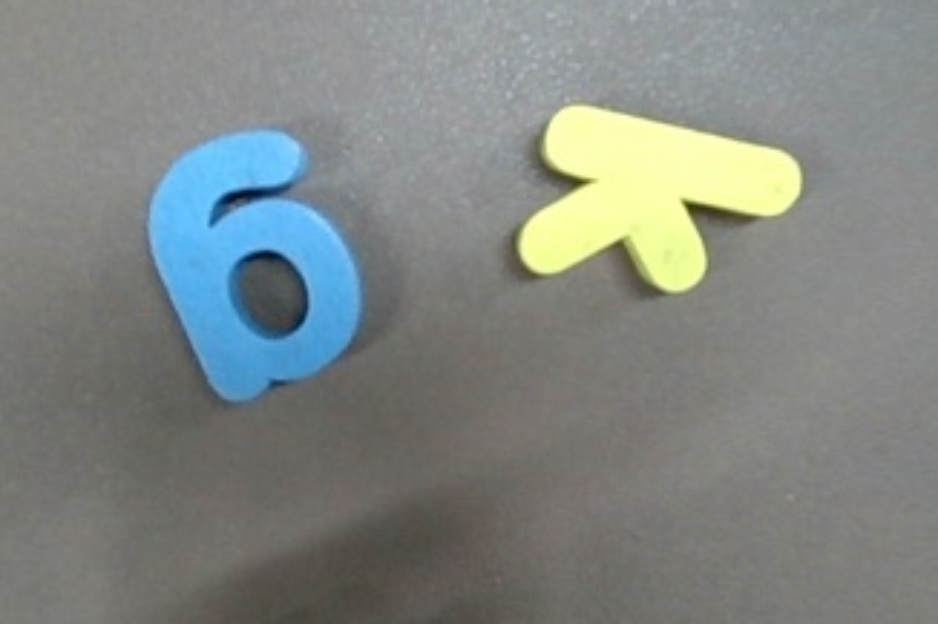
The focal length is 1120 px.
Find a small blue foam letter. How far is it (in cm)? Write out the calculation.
Pixel: (202, 231)
Endpoints: (202, 145), (306, 379)
Size in pixels = sqrt((306 - 202)^2 + (379 - 145)^2) = 256 px
Physical size: about 3.3 cm
Distance from the camera = focal length * physical size / size in pixels = 1120 * 3.3 / 256 = 14.4 cm
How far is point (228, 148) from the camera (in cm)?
14.1
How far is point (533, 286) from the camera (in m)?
0.151
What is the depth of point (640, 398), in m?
0.153
